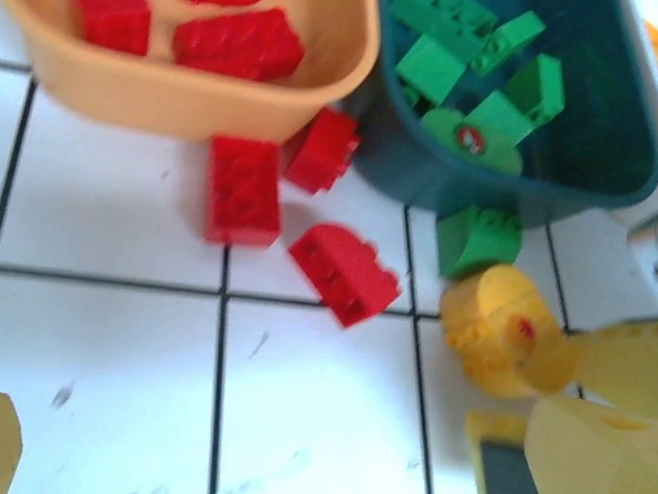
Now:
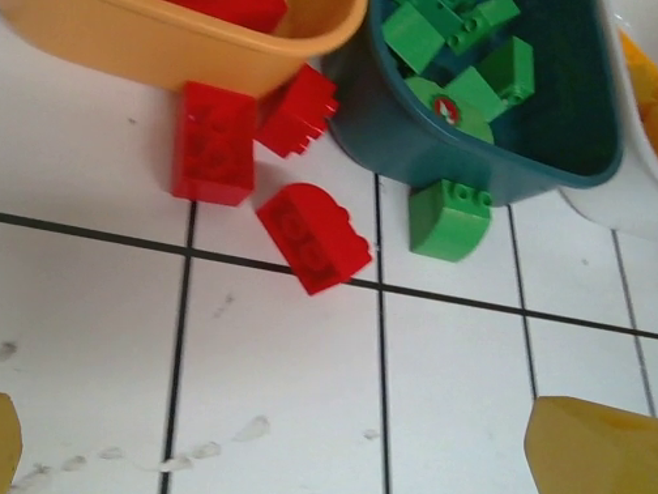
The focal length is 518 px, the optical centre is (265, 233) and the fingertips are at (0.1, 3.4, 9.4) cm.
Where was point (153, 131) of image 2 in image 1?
[185, 182]
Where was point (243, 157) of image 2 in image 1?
[269, 202]
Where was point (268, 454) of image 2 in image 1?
[309, 487]
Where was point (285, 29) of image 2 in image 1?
[303, 73]
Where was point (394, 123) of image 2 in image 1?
[415, 158]
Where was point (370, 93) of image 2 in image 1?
[389, 131]
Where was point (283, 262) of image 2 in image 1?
[315, 298]
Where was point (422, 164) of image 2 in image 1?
[448, 193]
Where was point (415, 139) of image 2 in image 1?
[438, 172]
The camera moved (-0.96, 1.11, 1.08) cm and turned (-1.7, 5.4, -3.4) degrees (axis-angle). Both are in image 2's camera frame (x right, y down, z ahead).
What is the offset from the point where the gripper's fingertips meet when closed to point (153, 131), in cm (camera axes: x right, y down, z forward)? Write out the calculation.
Match in image 1: (185, 182)
Lens distortion: small
With the camera's turn undone = (185, 182) rotated by (1.7, -5.4, 3.4) degrees = (138, 159)
Disparity in y = 159 − 131 = 28 px
Pixels from centre = 159 − 233 = -74 px
Depth = (focal length × move down − pixels from centre × move ahead) ÷ disparity = (518 × 1.11 − (-74) × 1.08) ÷ 28 = (574.98 − (-79.92)) ÷ 28 = 654.9 ÷ 28 = 23.4 cm
Right of the camera = (x − centre x) × depth ÷ focal length = (153 − 265) × 23.4 ÷ 518 = -5.1 cm
Down from the camera = (y − centre y) × depth ÷ focal length = (131 − 233) × 23.4 ÷ 518 = -4.6 cm
From the fingertips = (right, down, depth) − fingertips = (-5.1, -4.6, 23.4) − (0.1, 3.4, 9.4) = (-5.2, -8.0, 14.0) cm
If I closed now, would that point be between the fingertips? no
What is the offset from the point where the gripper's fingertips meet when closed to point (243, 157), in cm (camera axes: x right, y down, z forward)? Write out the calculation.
Match in image 1: (269, 202)
Lens distortion: small
With the camera's turn undone = (269, 202) rotated by (1.7, -5.4, 3.4) degrees = (222, 185)
Disparity in y = 185 − 157 = 28 px
Pixels from centre = 185 − 233 = -48 px
Depth = (focal length × move down − pixels from centre × move ahead) ÷ disparity = (518 × 1.11 − (-48) × 1.08) ÷ 28 = (574.98 − (-51.84)) ÷ 28 = 626.82 ÷ 28 = 22.4 cm
Right of the camera = (x − centre x) × depth ÷ focal length = (243 − 265) × 22.4 ÷ 518 = -1.0 cm
Down from the camera = (y − centre y) × depth ÷ focal length = (157 − 233) × 22.4 ÷ 518 = -3.3 cm
From the fingertips = (right, down, depth) − fingertips = (-1.0, -3.3, 22.4) − (0.1, 3.4, 9.4) = (-1.1, -6.7, 13.0) cm
If I closed now, would that point be between the fingertips? no
